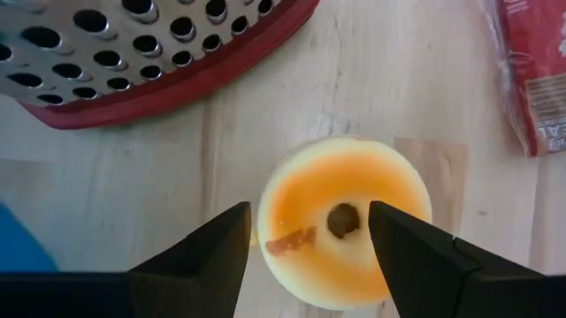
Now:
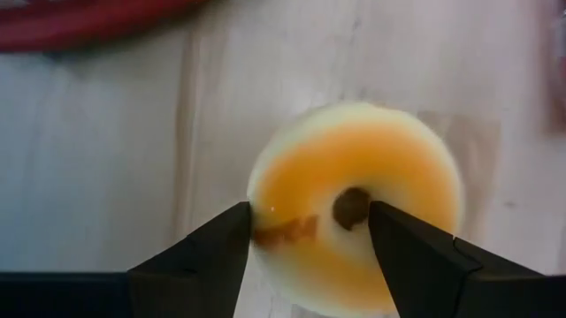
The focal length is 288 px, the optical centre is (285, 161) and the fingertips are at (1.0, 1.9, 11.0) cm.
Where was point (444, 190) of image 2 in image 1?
[415, 202]
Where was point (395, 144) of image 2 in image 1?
[371, 169]
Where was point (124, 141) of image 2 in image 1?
[159, 180]
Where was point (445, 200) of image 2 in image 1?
[416, 210]
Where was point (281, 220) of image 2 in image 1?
[288, 231]
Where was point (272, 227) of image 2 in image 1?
[281, 237]
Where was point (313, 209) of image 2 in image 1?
[312, 222]
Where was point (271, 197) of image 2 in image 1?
[278, 213]
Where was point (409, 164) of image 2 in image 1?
[384, 184]
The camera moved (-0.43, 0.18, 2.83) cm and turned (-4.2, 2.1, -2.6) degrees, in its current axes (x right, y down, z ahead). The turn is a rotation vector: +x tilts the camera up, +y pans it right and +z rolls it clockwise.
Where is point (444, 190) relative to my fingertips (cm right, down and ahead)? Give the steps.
Match in image 1: (415, 202)
Lens distortion: small
Without the rotation = (415, 202) rotated by (4.2, -2.1, 2.6) degrees = (400, 186)
Parallax in x = 400 - 444 = -44 px
Pixels from centre = 400 - 285 = 115 px
Depth = (focal length * move right - pixels from centre * move ahead) / parallax = (288 * (-0.43) - 115 * 2.83) / (-44) = (-123.84 - 325.45) / (-44) = -449.29 / (-44) = 10.2 cm
Right of the camera = (x - centre x) * depth / focal length = (444 - 285) * 10.2 / 288 = 5.6 cm
Down from the camera = (y - centre y) * depth / focal length = (190 - 161) * 10.2 / 288 = 1.0 cm
Offset = (right, down, depth) - fingertips = (5.6, 1.0, 10.2) - (1.0, 1.9, 11.0) = (4.6, -0.9, -0.8) cm
Between the fingers? maybe
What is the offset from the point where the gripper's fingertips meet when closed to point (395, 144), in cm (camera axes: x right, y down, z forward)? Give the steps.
Match in image 1: (371, 169)
Lens distortion: small
Without the rotation = (371, 169) rotated by (4.2, -2.1, 2.6) degrees = (360, 152)
Parallax in x = 360 - 395 = -35 px
Pixels from centre = 360 - 285 = 75 px
Depth = (focal length * move right - pixels from centre * move ahead) / parallax = (288 * (-0.43) - 75 * 2.83) / (-35) = (-123.84 - 212.25) / (-35) = -336.09 / (-35) = 9.6 cm
Right of the camera = (x - centre x) * depth / focal length = (395 - 285) * 9.6 / 288 = 3.7 cm
Down from the camera = (y - centre y) * depth / focal length = (144 - 161) * 9.6 / 288 = -0.6 cm
Offset = (right, down, depth) - fingertips = (3.7, -0.6, 9.6) - (1.0, 1.9, 11.0) = (2.7, -2.5, -1.4) cm
Between the fingers? no
